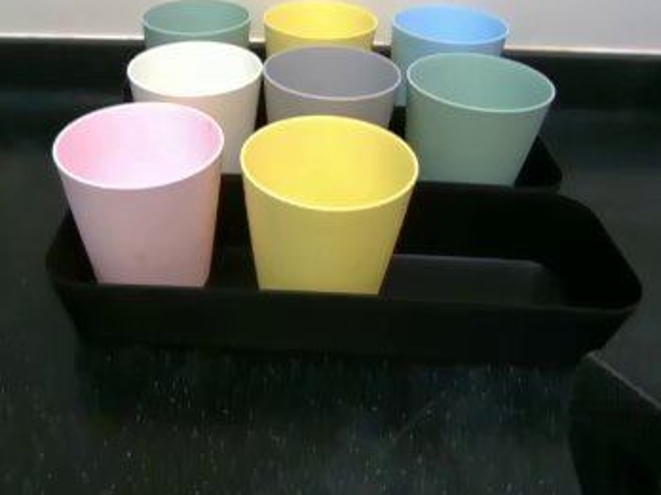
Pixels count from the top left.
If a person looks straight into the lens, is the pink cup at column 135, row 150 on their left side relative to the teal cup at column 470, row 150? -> no
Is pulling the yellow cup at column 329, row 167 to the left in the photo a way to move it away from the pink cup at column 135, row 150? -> no
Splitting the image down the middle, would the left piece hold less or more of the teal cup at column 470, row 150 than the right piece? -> less
